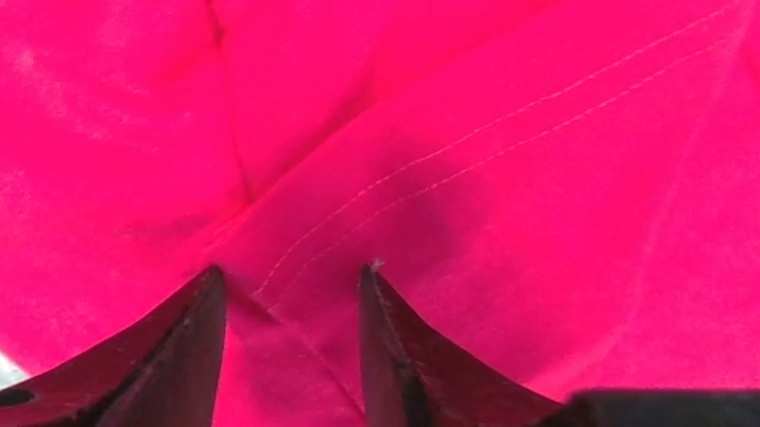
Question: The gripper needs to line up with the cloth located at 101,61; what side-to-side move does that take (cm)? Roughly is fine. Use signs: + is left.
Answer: 4

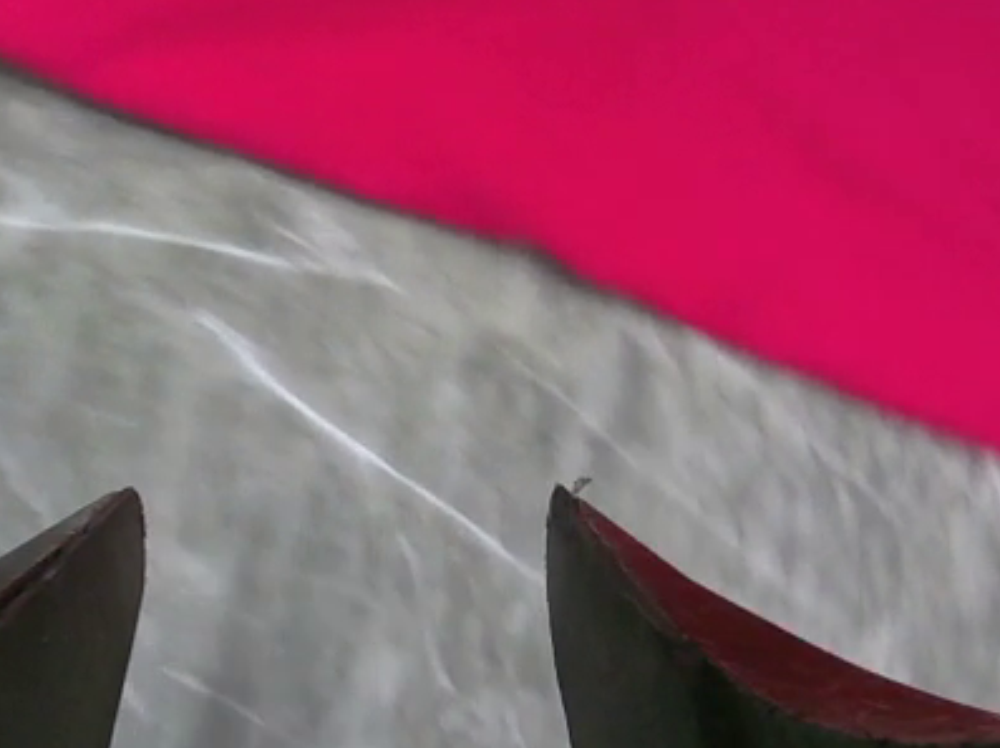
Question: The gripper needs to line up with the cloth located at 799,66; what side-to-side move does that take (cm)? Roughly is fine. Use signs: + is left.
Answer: -11

